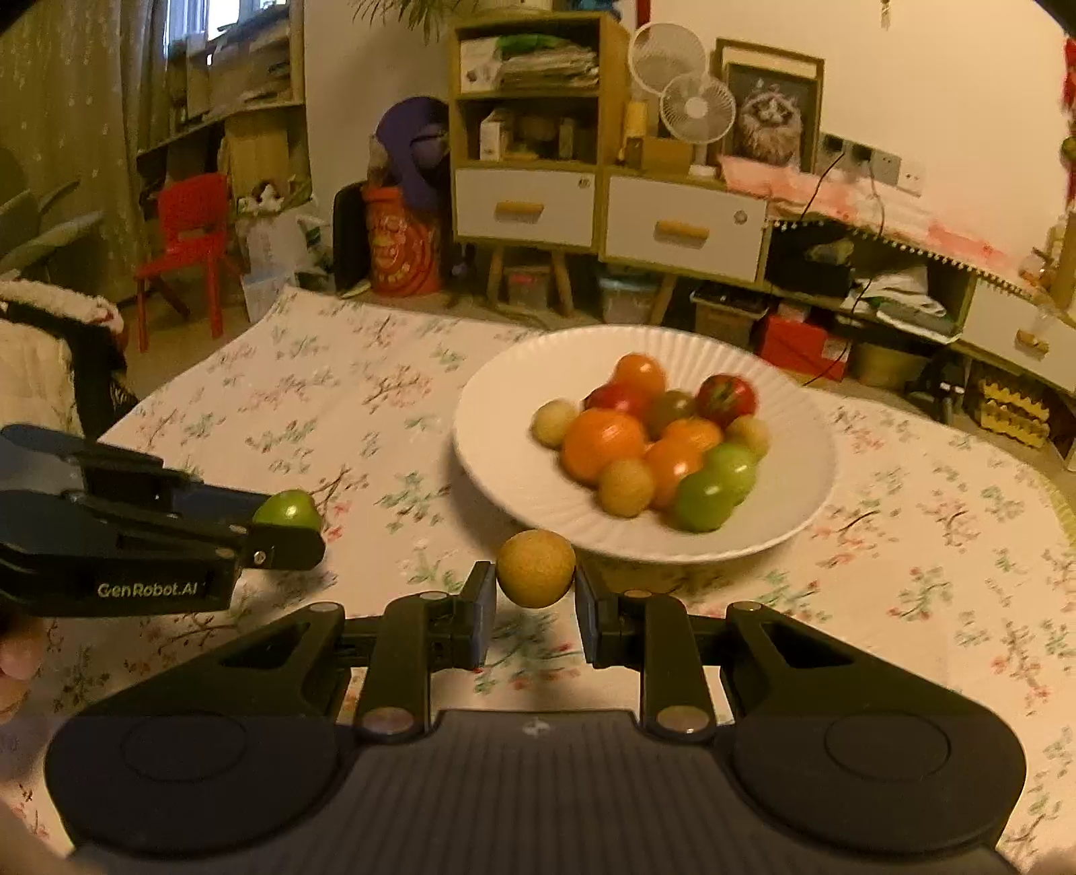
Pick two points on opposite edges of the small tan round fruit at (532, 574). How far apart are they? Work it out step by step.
Actual size ≈ 2.3 cm
Edges: (526, 609), (542, 529)
Apparent size = √((542 - 526)² + (609 - 529)²) = 82 px
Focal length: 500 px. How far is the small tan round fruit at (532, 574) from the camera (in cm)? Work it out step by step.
Depth = focal length · actual size / apparent size = 500 · 2.3 / 82 = 14.0 cm
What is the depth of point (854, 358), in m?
1.05
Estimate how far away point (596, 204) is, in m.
1.06
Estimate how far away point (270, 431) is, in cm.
31.9
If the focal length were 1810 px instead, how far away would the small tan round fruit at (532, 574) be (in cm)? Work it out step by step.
Depth = focal length · actual size / apparent size = 1810 · 2.3 / 82 = 50.8 cm
